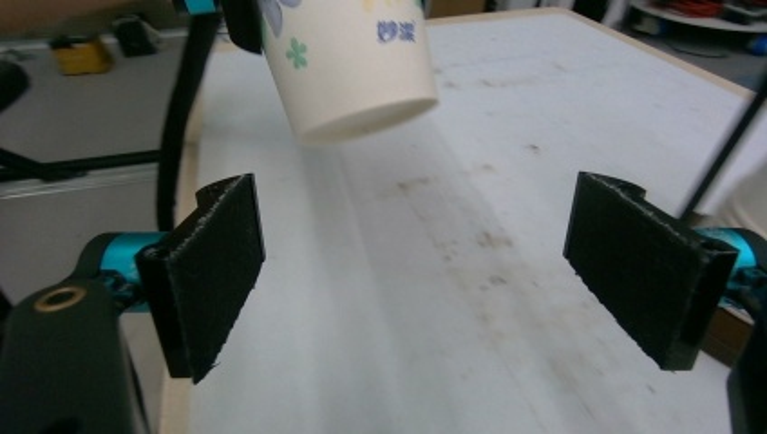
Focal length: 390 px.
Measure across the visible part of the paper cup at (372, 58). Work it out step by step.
True size ~ 5.1 cm
Endpoints: (274, 75), (427, 49)
Size in the image = sqrt((427 - 274)**2 + (75 - 49)**2) = 155 px
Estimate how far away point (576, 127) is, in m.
0.340
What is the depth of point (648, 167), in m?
0.298
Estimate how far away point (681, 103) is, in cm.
37.0
